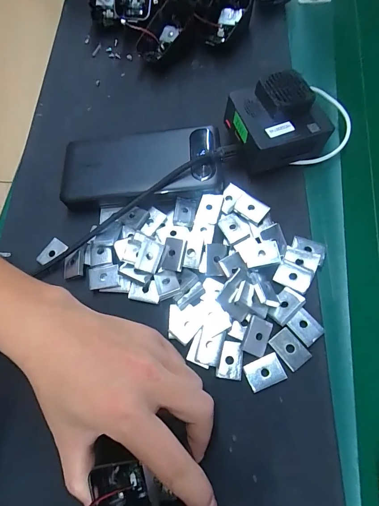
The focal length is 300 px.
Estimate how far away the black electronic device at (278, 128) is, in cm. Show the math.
Edges: (242, 161), (329, 118)
True size ≈ 9.0 cm
Size in the image = √((329 - 242)² + (161 - 118)²) = 97 px
Distance = focal length · true size / size in the image = 300 · 9.0 / 97 = 27.8 cm
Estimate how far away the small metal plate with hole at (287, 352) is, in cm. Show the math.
Edges: (276, 333), (303, 365)
True size ≈ 3.2 cm
Size in the image = √((303 - 276)² + (365 - 333)²) = 42 px
Distance = focal length · true size / size in the image = 300 · 3.2 / 42 = 22.9 cm
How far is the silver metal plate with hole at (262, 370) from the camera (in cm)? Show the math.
Edges: (247, 380), (281, 365)
True size ≈ 2.9 cm
Size in the image = √((281 - 247)² + (380 - 365)²) = 37 px
Distance = focal length · true size / size in the image = 300 · 2.9 / 37 = 23.5 cm
